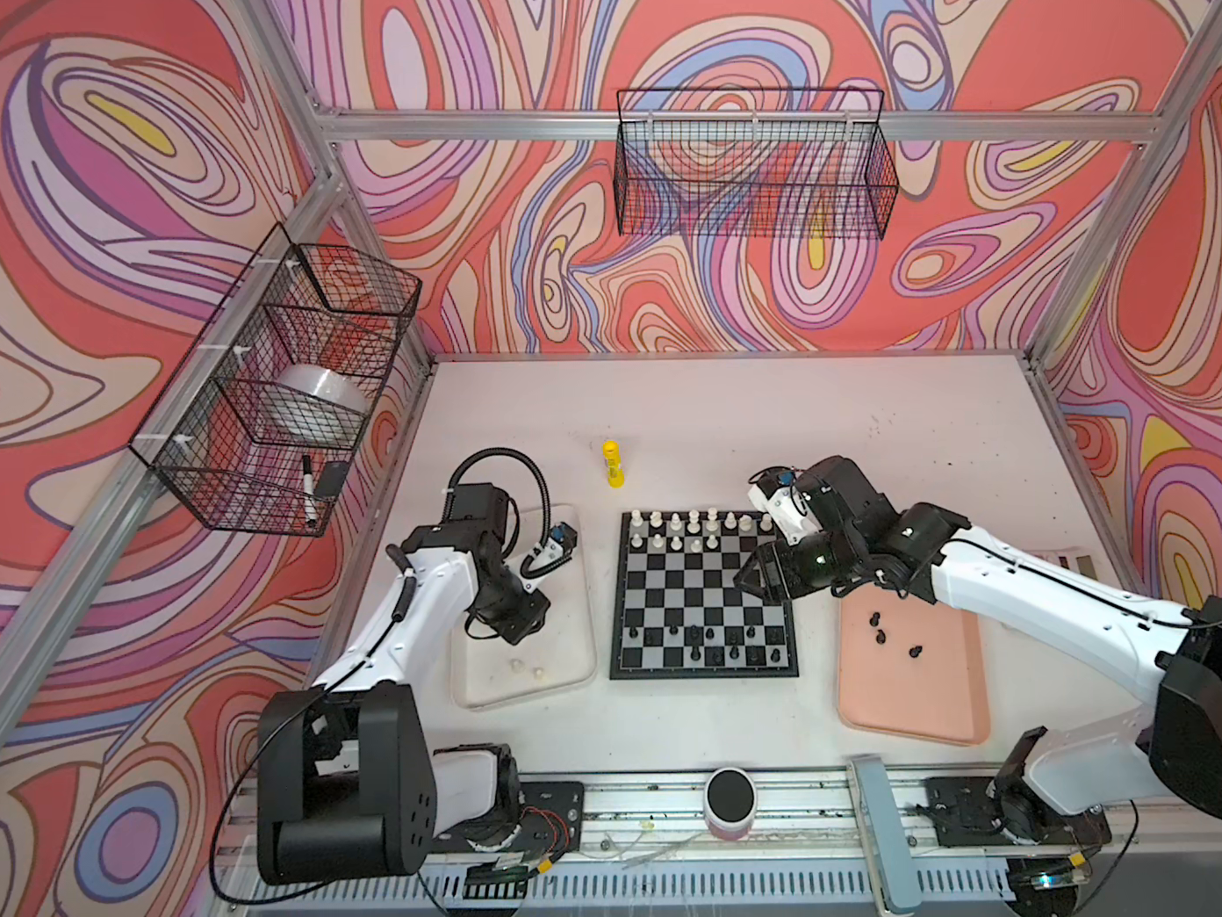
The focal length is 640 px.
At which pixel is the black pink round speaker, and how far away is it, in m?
(729, 796), 0.718 m
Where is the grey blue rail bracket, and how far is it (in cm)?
(882, 836), 69.1 cm
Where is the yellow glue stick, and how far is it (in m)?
(615, 475), 1.027 m
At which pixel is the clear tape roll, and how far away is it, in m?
(331, 392), 0.729 m
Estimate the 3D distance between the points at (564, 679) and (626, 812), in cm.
17.3
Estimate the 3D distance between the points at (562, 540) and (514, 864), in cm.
35.4
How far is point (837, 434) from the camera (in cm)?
112.7
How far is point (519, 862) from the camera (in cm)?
71.1
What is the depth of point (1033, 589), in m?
0.52
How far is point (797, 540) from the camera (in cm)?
73.4
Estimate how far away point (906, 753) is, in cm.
79.8
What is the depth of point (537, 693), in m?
0.83
